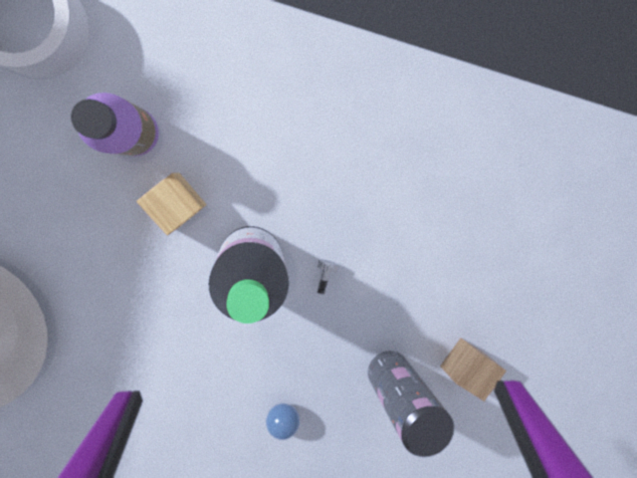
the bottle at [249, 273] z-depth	13.2 inches.
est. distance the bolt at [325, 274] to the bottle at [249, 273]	6.5 inches.
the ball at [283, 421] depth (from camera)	19.1 inches.
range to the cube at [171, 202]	16.7 inches.
